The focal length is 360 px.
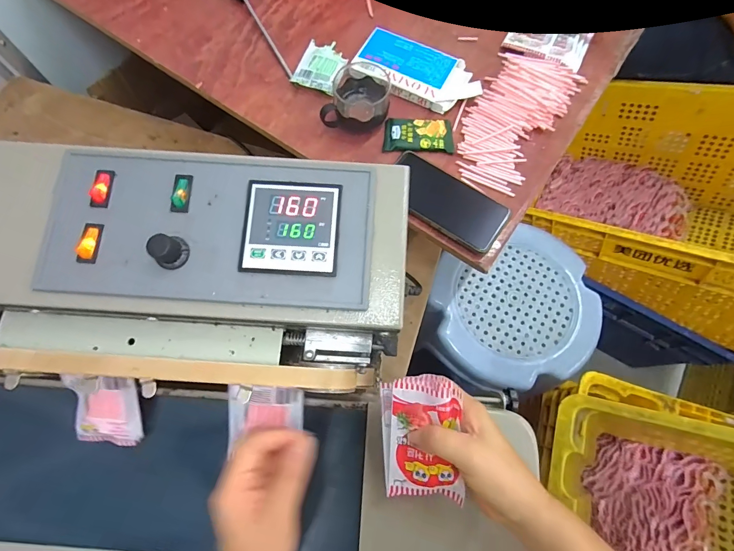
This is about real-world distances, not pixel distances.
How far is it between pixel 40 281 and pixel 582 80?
684mm

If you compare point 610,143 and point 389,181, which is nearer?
point 389,181

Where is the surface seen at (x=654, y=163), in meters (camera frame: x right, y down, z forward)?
(0.687, -0.267, 0.870)

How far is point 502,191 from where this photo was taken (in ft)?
1.579

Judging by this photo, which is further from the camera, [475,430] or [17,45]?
[17,45]

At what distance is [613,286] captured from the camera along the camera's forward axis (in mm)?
761

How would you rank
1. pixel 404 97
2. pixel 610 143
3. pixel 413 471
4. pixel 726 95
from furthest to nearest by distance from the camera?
pixel 610 143 > pixel 726 95 > pixel 404 97 > pixel 413 471

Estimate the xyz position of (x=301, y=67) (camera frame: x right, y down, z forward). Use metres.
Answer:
(-0.097, -0.311, 0.545)

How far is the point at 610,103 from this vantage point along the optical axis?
0.817m

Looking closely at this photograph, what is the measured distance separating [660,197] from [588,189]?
0.146m

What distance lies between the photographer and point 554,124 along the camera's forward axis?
20.21 inches

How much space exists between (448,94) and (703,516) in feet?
2.507

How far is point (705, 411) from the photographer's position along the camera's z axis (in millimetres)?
567

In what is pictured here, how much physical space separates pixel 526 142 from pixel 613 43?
245 millimetres

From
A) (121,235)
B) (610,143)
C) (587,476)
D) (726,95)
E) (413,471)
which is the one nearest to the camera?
(121,235)

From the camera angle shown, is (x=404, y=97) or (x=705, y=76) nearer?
(x=404, y=97)

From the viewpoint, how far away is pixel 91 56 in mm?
773

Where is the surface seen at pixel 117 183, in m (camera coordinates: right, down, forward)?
(-0.193, -0.071, 0.280)

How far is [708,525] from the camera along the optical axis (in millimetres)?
574

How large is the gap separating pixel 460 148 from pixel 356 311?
0.336 metres

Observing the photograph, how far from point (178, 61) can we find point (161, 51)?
37 mm

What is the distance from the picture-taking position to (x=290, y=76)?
0.540 meters

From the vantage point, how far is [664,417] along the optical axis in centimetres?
43.5
